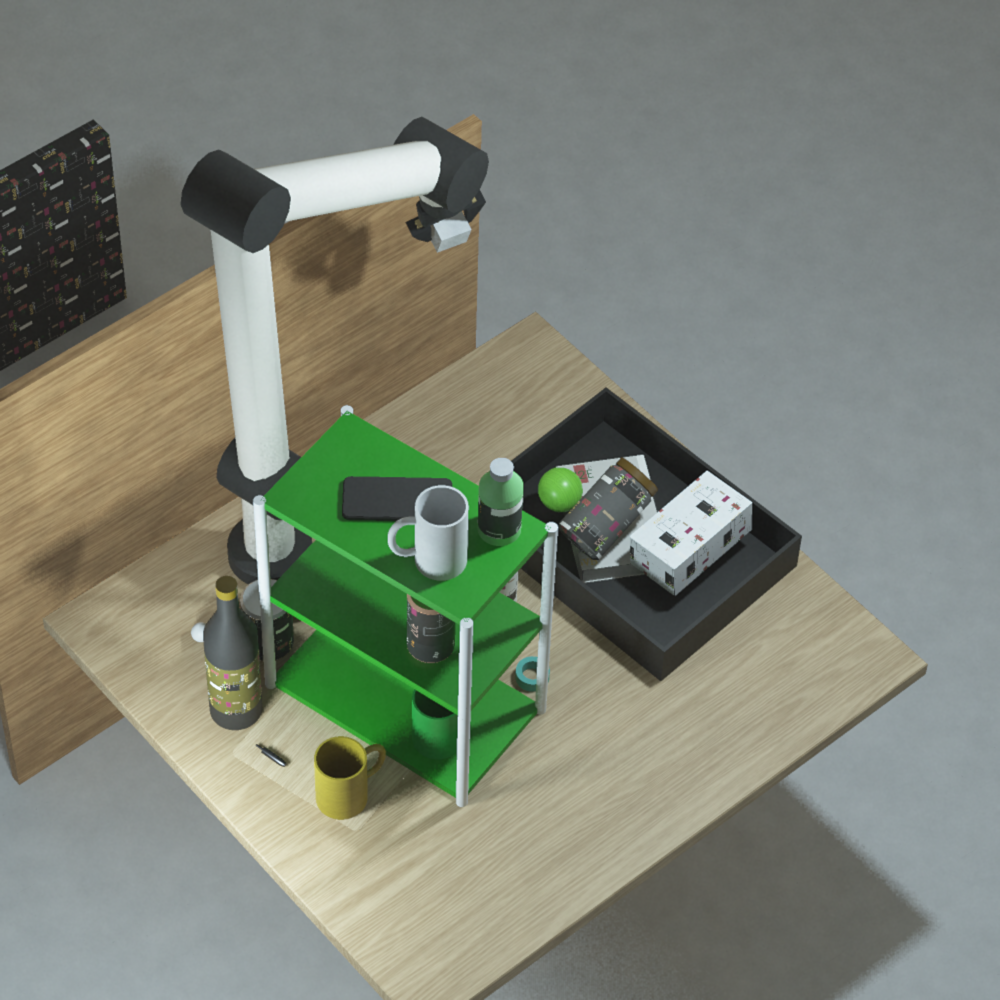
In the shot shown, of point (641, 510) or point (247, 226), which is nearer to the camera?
point (247, 226)

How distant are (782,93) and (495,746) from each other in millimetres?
2166

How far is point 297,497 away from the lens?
4111mm

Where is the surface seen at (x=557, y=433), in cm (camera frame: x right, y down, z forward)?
(8.7, -10.1, 466.6)

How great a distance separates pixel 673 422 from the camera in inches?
220.00

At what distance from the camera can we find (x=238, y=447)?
435.3cm

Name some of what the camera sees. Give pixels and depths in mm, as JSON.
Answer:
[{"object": "block", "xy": [450, 232], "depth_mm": 4502}]

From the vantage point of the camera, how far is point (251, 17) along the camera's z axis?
20.382ft

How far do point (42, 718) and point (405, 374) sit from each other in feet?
2.678

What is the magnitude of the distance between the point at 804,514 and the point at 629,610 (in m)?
0.998

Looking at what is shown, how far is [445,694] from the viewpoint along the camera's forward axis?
4175 millimetres

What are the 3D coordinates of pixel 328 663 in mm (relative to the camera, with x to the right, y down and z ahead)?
(-249, 237, 4457)

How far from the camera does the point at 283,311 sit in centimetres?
471.1

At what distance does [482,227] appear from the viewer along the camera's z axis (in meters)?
5.873

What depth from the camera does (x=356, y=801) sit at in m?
4.286

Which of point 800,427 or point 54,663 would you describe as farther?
point 800,427

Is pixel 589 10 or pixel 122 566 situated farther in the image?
pixel 589 10

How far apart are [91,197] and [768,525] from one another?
1.549 metres
